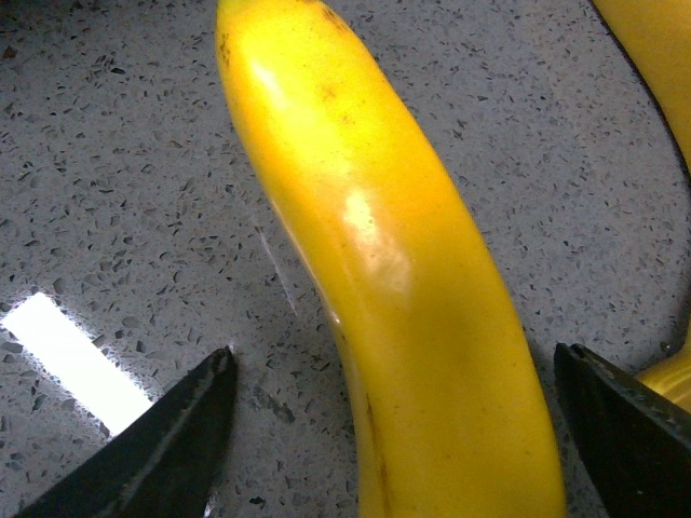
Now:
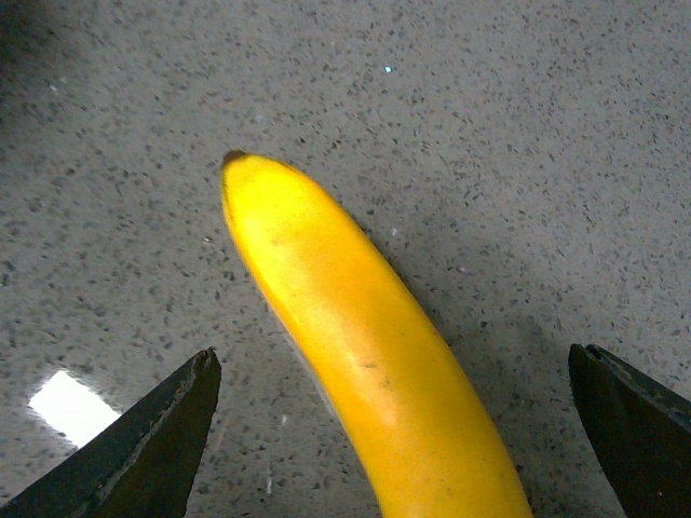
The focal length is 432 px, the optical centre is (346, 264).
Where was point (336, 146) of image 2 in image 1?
out of view
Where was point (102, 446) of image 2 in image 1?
on the gripper
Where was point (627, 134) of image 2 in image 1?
out of view
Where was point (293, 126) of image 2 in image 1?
out of view
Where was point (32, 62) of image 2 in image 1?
out of view
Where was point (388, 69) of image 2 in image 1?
out of view
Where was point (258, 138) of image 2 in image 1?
out of view
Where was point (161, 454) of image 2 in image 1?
on the gripper
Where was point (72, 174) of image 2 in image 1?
out of view
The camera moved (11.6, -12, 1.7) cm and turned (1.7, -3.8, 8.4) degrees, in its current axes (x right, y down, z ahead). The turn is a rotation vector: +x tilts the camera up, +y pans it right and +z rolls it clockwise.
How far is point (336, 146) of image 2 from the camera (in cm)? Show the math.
Match in image 1: out of view, so can't triangulate
Depth ≈ 16.3 cm
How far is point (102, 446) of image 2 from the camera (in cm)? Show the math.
Match in image 1: it moves with the camera, so can't triangulate
Depth ≈ 7.0 cm
